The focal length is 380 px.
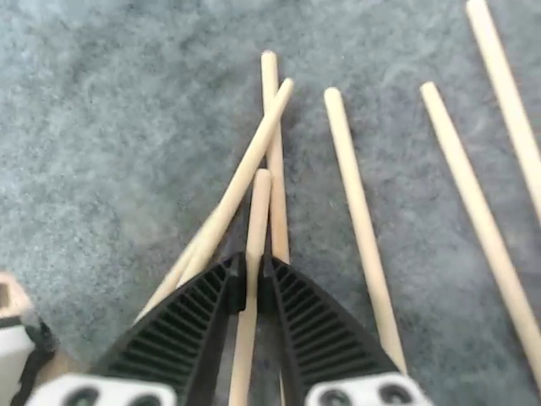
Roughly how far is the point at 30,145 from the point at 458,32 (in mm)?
171

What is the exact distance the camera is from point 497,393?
11.6cm

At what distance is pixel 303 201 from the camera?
0.135 meters

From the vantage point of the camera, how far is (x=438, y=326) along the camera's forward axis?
12.2cm

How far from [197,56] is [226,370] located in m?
0.117

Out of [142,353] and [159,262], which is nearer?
[142,353]

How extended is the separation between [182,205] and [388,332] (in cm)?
8.4

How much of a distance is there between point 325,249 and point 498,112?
2.83 inches

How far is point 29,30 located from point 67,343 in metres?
0.136

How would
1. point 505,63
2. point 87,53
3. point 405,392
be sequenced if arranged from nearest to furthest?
1. point 405,392
2. point 505,63
3. point 87,53

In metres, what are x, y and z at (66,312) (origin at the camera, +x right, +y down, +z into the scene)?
(-0.076, 0.043, 0.147)

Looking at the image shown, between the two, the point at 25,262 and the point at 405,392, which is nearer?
the point at 405,392

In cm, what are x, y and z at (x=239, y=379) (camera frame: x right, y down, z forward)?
(-0.9, 5.9, 12.6)

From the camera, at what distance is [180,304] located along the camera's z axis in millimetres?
100

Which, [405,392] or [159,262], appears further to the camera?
[159,262]

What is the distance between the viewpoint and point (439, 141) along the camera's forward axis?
12.8 cm

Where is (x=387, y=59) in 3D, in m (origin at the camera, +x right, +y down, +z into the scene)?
(0.043, -0.049, 0.136)

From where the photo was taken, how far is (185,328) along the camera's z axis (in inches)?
3.70

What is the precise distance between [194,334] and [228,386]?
0.158 ft

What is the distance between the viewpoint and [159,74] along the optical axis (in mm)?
154

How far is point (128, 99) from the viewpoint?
0.156 meters

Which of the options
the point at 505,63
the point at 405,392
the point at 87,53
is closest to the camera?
the point at 405,392

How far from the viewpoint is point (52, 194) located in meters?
0.156
